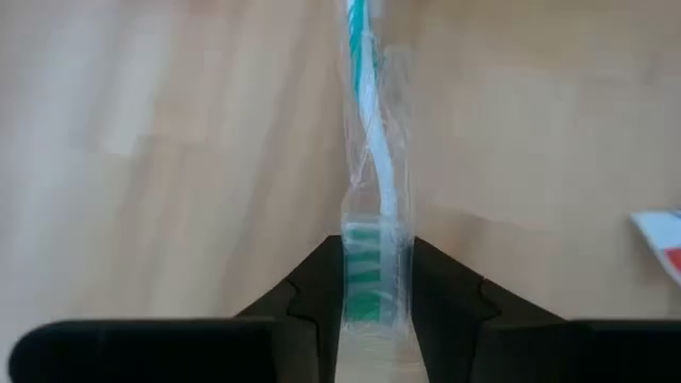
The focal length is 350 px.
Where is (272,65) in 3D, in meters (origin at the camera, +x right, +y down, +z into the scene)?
(-0.032, -0.058, 0.155)

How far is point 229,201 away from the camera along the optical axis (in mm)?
151

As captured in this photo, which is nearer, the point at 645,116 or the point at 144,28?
the point at 645,116

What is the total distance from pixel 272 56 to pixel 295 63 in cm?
1.1

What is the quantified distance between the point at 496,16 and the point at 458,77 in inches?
1.21

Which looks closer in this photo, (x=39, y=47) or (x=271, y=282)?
(x=271, y=282)

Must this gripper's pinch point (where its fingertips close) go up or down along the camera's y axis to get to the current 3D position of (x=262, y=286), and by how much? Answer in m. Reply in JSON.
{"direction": "down", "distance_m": 0.020}

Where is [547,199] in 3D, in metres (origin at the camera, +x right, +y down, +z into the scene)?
(0.080, 0.002, 0.134)

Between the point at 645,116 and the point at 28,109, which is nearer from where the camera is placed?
the point at 645,116

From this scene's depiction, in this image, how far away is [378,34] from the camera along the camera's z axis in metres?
0.150

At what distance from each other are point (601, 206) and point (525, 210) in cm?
2.8

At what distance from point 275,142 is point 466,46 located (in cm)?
9.1

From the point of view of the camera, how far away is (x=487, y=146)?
0.139m

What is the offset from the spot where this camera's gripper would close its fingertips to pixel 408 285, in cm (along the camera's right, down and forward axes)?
(0.8, 0.7, -1.1)

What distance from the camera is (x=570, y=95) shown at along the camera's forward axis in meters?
0.137

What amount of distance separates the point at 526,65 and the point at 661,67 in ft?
0.163

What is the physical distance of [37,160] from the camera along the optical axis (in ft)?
0.543

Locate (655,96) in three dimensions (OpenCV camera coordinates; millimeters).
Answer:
(122, -38, 133)

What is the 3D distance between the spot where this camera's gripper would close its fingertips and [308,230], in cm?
4.3

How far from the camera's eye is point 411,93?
14.5 cm

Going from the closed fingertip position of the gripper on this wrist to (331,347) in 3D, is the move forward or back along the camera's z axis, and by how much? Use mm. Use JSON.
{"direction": "back", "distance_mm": 30}

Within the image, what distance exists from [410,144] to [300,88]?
54 millimetres

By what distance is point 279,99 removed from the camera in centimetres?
15.3

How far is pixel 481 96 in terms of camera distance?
0.141 m

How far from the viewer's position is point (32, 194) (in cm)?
16.4
